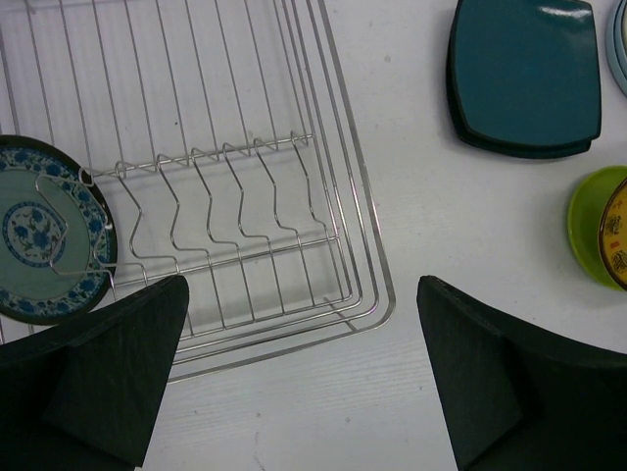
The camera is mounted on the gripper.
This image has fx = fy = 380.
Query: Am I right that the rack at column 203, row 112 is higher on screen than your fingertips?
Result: Yes.
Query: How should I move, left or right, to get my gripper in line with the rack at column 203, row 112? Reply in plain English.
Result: Relative to the end effector, the rack falls on the left.
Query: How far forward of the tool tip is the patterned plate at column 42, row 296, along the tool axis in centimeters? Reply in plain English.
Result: Projected onto the approach axis, the distance from the fingertips to the patterned plate comes to 7.8 cm.
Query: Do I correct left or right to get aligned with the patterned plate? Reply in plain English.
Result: The patterned plate is positioned to the gripper's left.
